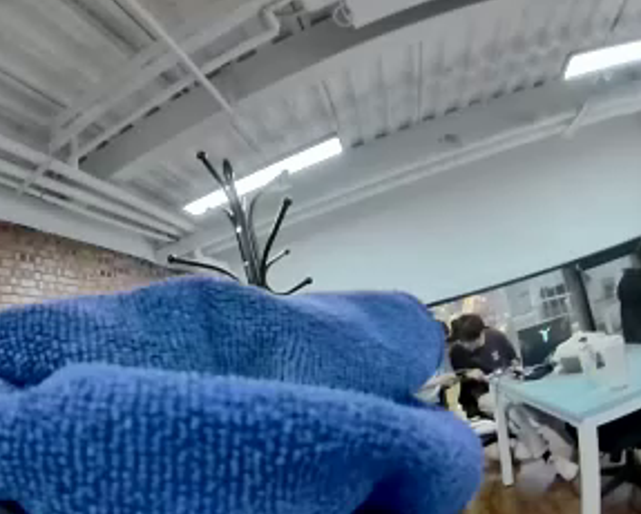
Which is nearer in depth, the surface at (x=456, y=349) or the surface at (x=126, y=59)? The closer one is the surface at (x=126, y=59).
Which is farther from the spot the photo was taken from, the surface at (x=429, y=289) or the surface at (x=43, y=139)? The surface at (x=429, y=289) is the more distant one.
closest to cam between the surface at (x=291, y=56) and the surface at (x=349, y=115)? The surface at (x=291, y=56).
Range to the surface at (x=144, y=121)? The camera is 7 feet from the surface at (x=144, y=121).
